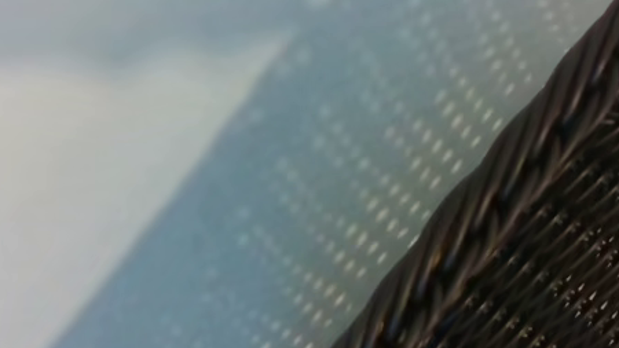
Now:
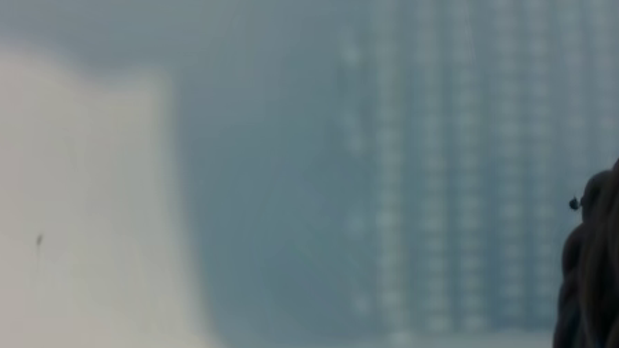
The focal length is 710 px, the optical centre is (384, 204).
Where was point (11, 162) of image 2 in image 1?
out of view
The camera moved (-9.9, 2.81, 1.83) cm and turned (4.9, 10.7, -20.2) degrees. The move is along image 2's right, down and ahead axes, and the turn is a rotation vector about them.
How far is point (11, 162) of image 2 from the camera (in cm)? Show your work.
Same point in image 1: out of view, so can't triangulate
Estimated depth ~ 16.3 cm
